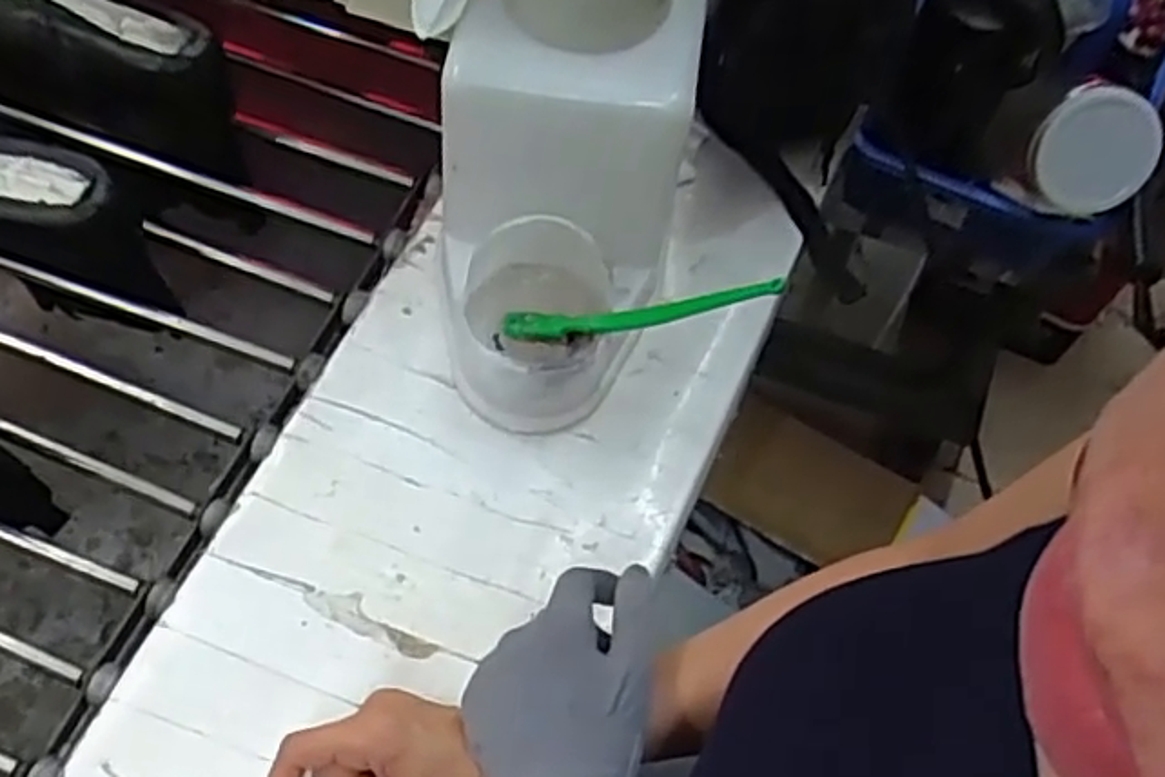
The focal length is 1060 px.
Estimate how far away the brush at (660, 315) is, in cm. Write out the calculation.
Opposite edges: (499, 330), (781, 294)
Real size across the line of sight ~ 15.3 cm
Apparent size = sqrt((781 - 499)**2 + (330 - 294)**2) = 284 px
Depth = focal length * real size / apparent size = 1060 * 15.3 / 284 = 57.1 cm
